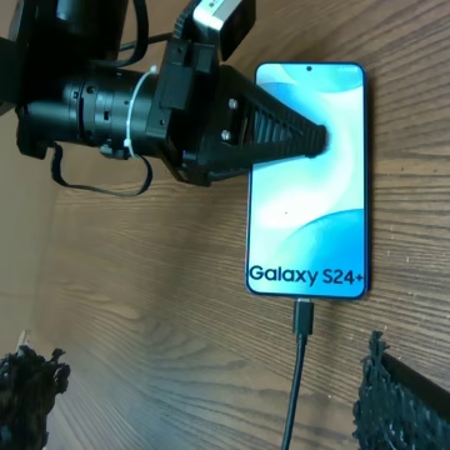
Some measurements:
The left-right offset of the phone with respect to the end effector is 0.062 m right.
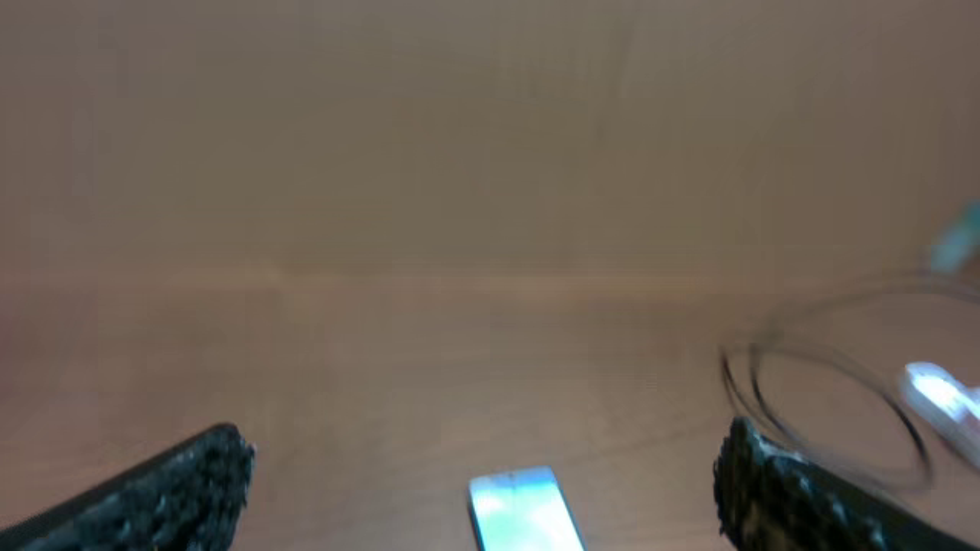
The left-right offset of the phone with respect to the end effector is 0.021 m right.
